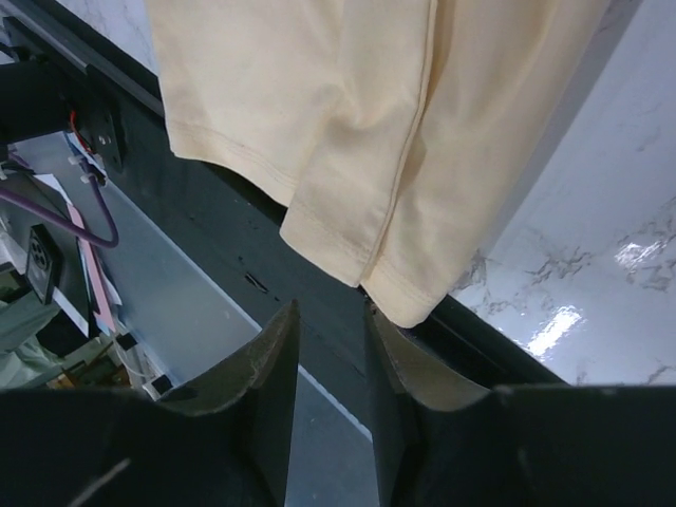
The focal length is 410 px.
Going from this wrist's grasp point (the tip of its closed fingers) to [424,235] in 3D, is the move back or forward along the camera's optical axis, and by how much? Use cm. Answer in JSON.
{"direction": "forward", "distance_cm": 2.3}

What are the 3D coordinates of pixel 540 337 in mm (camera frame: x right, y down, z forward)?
(84, 34, 170)

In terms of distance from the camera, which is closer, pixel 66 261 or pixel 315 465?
pixel 315 465

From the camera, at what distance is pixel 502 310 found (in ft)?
0.579

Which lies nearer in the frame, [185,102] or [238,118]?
[238,118]

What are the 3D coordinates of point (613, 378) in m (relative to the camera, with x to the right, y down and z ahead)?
(0.106, 0.047, 0.156)

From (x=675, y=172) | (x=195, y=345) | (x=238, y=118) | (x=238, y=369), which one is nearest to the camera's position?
(x=238, y=369)

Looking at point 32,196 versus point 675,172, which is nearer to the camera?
point 675,172

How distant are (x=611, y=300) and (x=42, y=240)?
81.0 centimetres

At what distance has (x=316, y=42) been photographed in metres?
0.175

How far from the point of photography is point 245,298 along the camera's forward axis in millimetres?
330

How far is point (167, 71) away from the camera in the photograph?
252 millimetres

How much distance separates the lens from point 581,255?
0.469ft

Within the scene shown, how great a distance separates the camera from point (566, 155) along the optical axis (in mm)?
131

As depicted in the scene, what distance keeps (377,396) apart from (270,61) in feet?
0.550

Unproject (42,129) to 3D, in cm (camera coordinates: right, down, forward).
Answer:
(-26.4, -11.3, 36.8)

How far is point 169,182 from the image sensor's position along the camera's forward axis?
331 mm

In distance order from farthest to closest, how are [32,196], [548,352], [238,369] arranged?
[32,196], [548,352], [238,369]

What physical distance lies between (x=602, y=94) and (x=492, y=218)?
5.0 centimetres

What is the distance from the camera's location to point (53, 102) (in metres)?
0.362

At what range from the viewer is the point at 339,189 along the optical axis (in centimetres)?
18.4

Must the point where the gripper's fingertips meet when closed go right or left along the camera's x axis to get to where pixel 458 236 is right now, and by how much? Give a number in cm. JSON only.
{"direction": "right", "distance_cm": 5.0}

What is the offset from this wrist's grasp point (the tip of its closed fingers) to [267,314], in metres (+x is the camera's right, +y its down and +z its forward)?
(-0.050, 0.025, 0.168)

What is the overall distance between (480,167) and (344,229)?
0.066 meters

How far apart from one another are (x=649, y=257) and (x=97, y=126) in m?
0.404

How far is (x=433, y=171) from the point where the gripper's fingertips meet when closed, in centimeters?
6.7

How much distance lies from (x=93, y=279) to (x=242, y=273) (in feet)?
1.483
